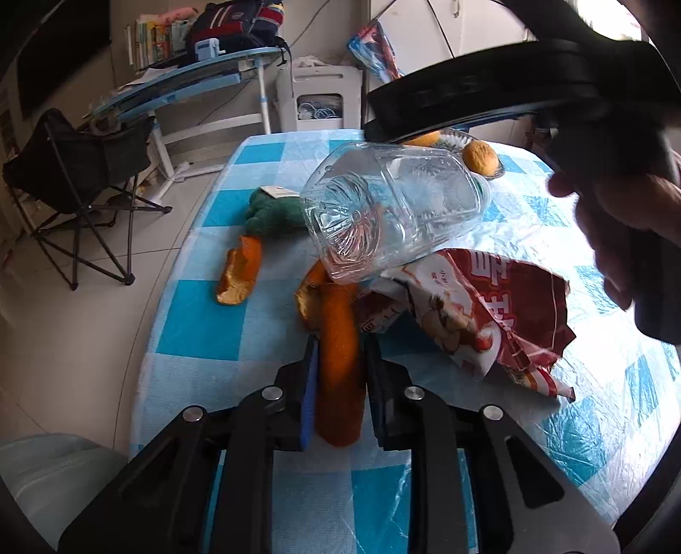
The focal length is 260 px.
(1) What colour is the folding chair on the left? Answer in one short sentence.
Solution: The folding chair is black.
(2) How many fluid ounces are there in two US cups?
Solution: 16 fluid ounces
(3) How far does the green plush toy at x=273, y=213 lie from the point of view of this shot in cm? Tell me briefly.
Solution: Looks like 15.9 cm.
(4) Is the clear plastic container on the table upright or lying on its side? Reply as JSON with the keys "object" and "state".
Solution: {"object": "clear plastic container", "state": "lying on its side"}
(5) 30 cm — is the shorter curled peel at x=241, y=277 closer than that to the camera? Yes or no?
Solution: Yes
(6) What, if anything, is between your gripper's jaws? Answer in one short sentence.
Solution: A long piece of orange peel is between my gripper's jaws.
